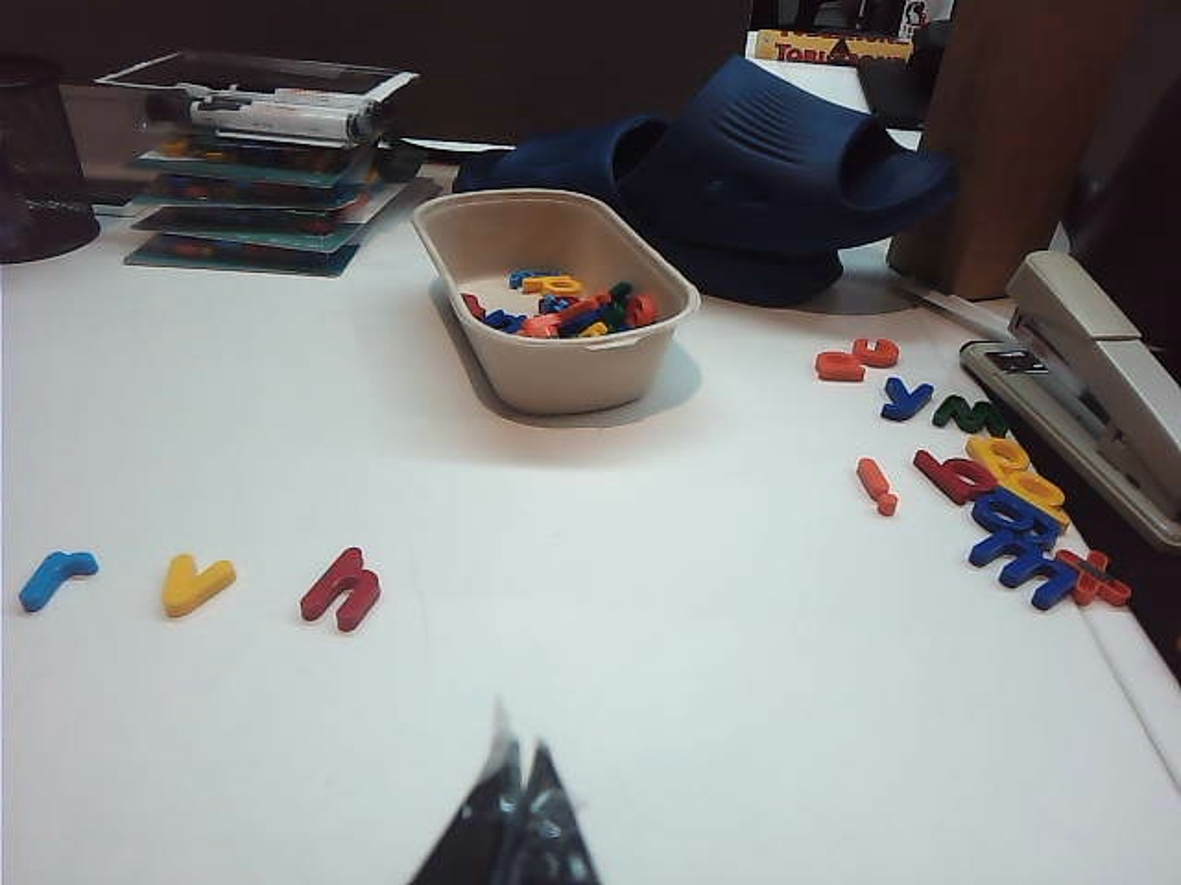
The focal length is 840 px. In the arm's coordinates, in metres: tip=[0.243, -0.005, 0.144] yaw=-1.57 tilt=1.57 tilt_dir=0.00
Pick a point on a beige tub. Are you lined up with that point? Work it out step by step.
Beige tub: pixel (556, 378)
Going straight down, the gripper lands: below the image
Offset right in the image: about -0.012 m
Offset up in the image: about 0.263 m
Image right, in the arm's axes = (cos(yaw), sin(yaw)) = (cos(-1.57), sin(-1.57)) = (0.001, -1.000)
Image up, in the arm's axes = (-sin(yaw), cos(yaw)) = (1.000, 0.001)
Move = offset right * image right + offset up * image up = -0.012 * (0.001, -1.000) + 0.263 * (1.000, 0.001) = (0.263, 0.012) m
Goal = tip + move = (0.243, -0.005) + (0.263, 0.012) = (0.506, 0.007) m
Length of the move = sqrt(0.263^2 + 0.012^2) = 0.263 m
Lined up (within 0.02 m)? 0.263 >= 0.02, so no
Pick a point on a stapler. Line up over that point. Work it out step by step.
Stapler: pixel (1098, 408)
Going straight down, the gripper lands: below the image
Offset right in the image: about 0.232 m
Offset up in the image: about 0.272 m
Image right, in the arm's axes = (cos(yaw), sin(yaw)) = (cos(-1.57), sin(-1.57)) = (0.001, -1.000)
Image up, in the arm's axes = (-sin(yaw), cos(yaw)) = (1.000, 0.001)
Move = offset right * image right + offset up * image up = 0.232 * (0.001, -1.000) + 0.272 * (1.000, 0.001) = (0.272, -0.232) m
Goal = tip + move = (0.243, -0.005) + (0.272, -0.232) = (0.515, -0.237) m
Length of the move = sqrt(0.272^2 + (-0.232)^2) = 0.358 m
Lined up to begin with (within 0.02 m)? 0.358 >= 0.02, so no
